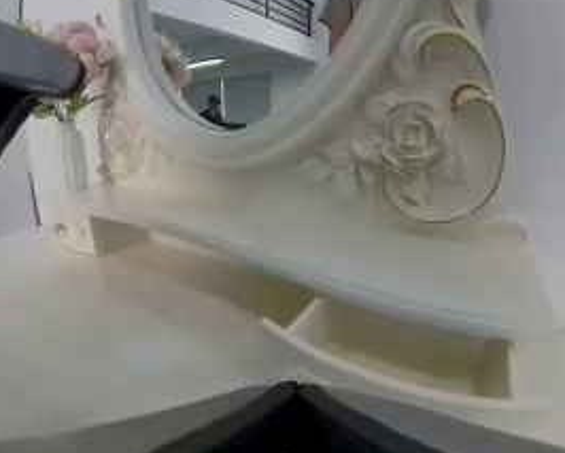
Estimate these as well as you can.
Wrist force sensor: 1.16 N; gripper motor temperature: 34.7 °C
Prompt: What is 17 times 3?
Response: 51

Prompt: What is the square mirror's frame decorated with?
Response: The mirror is actually rounded, and its frame is decorated with carved flowers and scrolls.

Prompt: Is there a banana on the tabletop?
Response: No, there isn't.

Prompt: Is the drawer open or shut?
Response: The drawer on the right is open.

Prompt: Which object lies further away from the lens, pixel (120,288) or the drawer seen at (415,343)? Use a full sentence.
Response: Between pixel (120,288) and the drawer seen at (415,343), the one lying at greater depth is pixel (120,288).

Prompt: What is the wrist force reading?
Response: The wrist force sensor reads 1.16 N.

